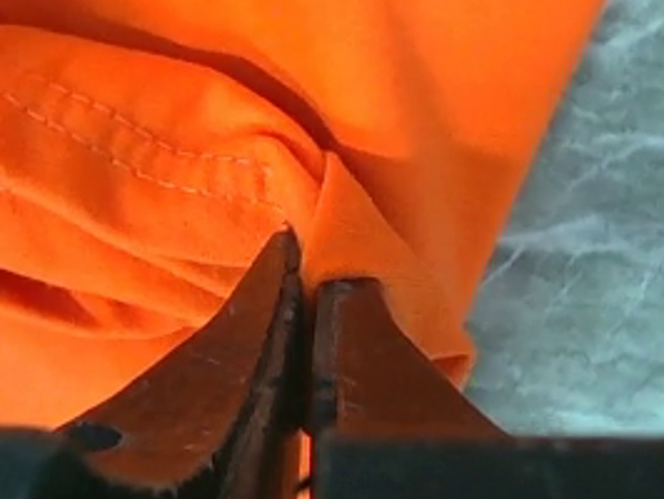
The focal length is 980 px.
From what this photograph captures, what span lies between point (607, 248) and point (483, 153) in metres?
0.029

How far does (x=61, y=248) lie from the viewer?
160mm

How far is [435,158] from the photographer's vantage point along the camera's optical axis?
15.4 centimetres

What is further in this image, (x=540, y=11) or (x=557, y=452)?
(x=540, y=11)

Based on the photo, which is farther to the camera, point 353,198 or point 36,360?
point 36,360

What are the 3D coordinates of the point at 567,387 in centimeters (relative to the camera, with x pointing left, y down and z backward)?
(-4.4, 2.5, -18.4)

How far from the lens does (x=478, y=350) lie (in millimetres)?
186

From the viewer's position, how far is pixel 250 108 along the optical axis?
152 mm

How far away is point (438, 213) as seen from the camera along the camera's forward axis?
159 millimetres

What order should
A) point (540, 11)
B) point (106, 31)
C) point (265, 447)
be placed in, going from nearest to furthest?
point (265, 447), point (540, 11), point (106, 31)

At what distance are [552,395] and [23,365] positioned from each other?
100 millimetres

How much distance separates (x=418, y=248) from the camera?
0.160 m

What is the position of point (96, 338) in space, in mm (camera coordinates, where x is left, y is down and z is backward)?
(41, 15, -173)

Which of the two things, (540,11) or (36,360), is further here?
(36,360)

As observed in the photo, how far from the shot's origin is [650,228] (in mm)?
161

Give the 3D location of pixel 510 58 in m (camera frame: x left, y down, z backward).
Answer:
(-0.027, -0.029, -0.146)

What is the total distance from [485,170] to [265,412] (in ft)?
0.273

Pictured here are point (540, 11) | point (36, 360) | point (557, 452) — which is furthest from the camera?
point (36, 360)

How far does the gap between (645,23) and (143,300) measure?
0.293 ft

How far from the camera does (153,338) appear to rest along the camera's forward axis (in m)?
0.171

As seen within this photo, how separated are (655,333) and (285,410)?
10.6 centimetres

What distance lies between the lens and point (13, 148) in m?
0.151
